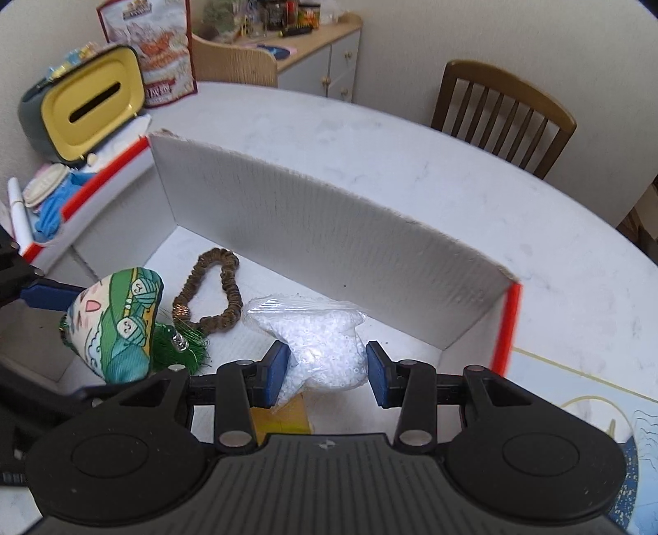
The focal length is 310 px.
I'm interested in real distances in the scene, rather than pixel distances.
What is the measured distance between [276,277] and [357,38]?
91.1cm

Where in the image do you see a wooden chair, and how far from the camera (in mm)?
(507,84), 650 mm

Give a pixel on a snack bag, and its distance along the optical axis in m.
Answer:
[161,49], 0.331 m

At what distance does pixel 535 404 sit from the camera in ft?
0.197

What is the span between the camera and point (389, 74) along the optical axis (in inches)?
34.30

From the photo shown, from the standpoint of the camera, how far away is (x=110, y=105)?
317 mm

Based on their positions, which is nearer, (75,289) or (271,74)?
(75,289)

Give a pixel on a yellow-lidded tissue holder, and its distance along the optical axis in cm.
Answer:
[88,103], 27.9 cm

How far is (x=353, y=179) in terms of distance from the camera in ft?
1.073

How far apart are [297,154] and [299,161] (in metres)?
0.016

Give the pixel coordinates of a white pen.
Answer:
(19, 214)

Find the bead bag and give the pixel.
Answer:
(324, 346)

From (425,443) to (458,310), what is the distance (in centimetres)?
14.0

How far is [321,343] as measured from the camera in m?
0.135

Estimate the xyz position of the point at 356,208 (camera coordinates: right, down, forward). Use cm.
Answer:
(1.6, -3.6, 16.3)

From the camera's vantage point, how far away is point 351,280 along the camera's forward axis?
213 mm

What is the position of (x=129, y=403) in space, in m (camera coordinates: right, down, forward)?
(-0.051, 0.034, 0.063)

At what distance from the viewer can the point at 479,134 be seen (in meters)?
0.841

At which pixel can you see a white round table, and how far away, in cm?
[411, 136], 38.8 cm

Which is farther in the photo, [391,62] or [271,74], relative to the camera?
[391,62]

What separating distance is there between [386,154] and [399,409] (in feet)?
0.964

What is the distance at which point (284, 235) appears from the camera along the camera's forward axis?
210 mm

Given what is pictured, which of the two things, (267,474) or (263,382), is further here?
(263,382)
